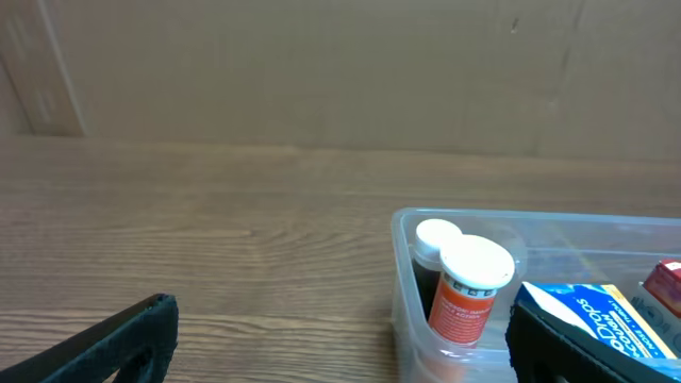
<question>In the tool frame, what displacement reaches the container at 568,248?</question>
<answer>right: 7.4 inches / down: 3.7 inches / forward: 6.4 inches</answer>
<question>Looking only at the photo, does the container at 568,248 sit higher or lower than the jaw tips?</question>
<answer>higher</answer>
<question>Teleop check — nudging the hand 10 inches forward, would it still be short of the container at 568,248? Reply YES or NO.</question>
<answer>NO</answer>
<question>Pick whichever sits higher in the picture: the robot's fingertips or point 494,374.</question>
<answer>the robot's fingertips</answer>
